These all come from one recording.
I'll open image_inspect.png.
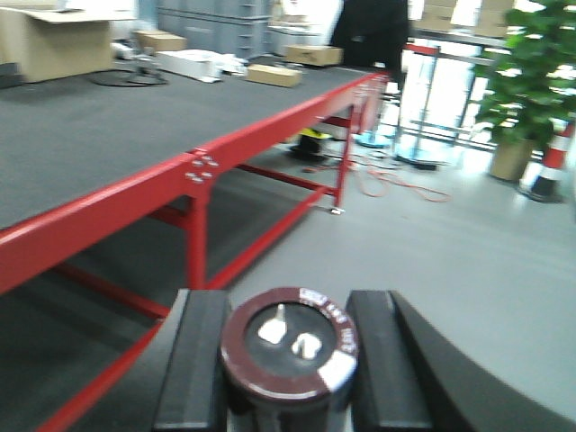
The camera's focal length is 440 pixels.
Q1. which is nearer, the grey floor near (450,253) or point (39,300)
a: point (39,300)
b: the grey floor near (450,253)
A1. a

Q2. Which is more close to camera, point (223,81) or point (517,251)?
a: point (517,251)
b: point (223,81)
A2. b

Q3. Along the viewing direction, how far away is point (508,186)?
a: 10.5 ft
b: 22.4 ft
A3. a

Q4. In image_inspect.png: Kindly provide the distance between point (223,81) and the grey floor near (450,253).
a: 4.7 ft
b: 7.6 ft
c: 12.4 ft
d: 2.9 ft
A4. a

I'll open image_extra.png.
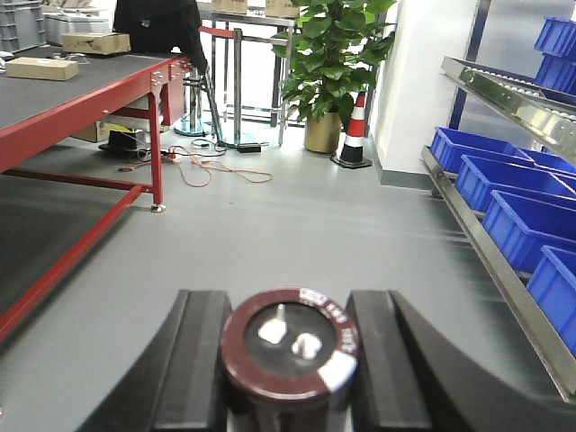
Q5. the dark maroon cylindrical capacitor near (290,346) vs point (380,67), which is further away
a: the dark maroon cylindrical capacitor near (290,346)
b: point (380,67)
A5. b

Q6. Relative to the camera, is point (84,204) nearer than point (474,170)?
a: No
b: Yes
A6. a

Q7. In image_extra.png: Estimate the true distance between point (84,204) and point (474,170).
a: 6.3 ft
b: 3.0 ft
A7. a

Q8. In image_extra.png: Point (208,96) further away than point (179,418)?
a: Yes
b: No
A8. a

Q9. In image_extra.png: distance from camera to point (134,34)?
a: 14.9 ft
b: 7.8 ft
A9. b

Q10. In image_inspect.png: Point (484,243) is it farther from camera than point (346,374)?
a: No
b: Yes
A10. b

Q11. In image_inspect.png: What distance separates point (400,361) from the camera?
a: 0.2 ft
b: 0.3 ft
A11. b

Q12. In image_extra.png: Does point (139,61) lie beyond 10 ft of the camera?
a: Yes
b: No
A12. b

